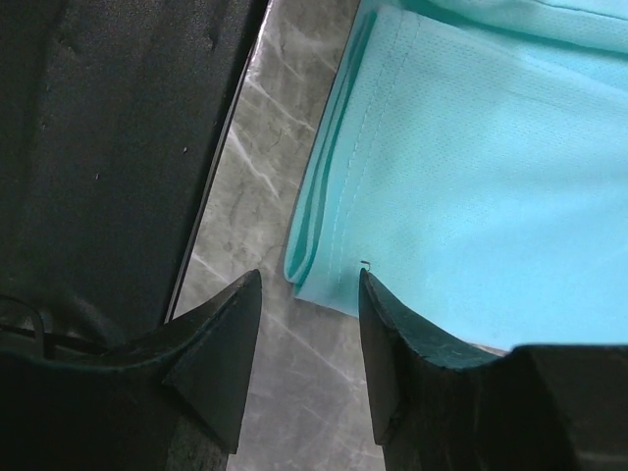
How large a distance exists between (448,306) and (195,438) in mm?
129

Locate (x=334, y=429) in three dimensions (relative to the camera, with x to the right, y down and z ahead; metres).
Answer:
(0.006, 0.094, 0.183)

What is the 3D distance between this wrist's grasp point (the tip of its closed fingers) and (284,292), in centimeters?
2.3

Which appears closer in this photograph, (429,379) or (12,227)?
(429,379)

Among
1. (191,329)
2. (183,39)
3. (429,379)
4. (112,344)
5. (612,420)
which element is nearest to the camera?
(612,420)

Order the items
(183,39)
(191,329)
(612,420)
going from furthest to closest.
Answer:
(183,39)
(191,329)
(612,420)

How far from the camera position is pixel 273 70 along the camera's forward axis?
15.0 centimetres

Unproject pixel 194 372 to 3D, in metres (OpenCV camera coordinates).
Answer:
(-0.025, 0.028, 0.076)

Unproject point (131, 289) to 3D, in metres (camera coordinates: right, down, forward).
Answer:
(-0.080, 0.024, 0.162)

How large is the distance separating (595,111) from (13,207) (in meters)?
0.242

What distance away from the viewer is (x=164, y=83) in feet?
0.482

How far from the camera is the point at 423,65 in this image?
0.152m

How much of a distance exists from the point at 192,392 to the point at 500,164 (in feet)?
0.484

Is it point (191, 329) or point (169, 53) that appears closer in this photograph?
point (191, 329)

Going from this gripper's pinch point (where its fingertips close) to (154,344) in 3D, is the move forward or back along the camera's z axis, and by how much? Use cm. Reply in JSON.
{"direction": "back", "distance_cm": 7.0}

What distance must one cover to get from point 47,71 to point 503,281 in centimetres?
20.5

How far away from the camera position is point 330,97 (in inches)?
6.01

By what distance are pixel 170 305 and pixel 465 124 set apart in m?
0.147

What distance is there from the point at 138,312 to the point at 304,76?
0.120 meters

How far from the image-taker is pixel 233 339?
10.6 centimetres

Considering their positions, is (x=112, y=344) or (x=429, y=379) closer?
(x=429, y=379)

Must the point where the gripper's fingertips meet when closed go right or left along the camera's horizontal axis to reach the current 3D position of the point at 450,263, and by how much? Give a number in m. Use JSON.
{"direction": "right", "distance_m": 0.063}

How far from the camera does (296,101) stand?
153 mm

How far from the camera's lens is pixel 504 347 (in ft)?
0.591

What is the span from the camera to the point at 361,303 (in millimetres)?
138

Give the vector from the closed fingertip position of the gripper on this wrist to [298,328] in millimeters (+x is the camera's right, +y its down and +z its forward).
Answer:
(-5, 24, 23)

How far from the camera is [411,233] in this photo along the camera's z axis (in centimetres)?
16.7
